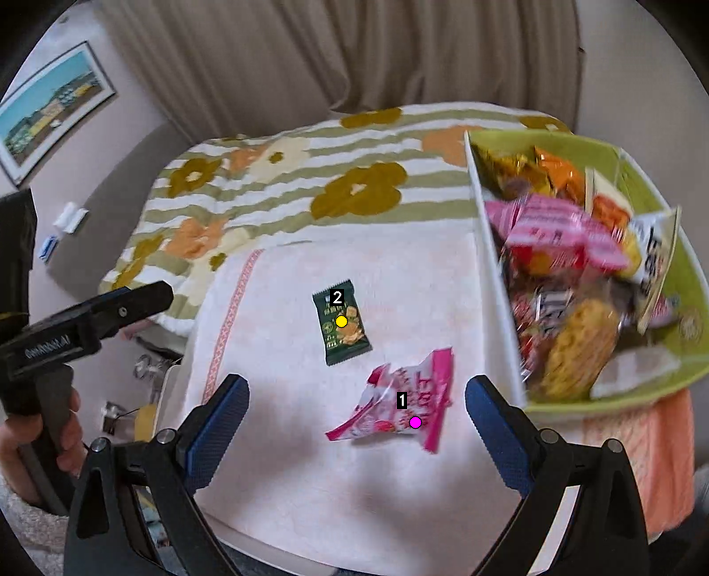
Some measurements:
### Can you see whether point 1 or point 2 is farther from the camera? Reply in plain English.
Ranking point 1 and point 2 by depth, the farther comes out as point 2.

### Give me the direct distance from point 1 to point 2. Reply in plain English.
Going straight from point 1 to point 2 covers 0.150 m.

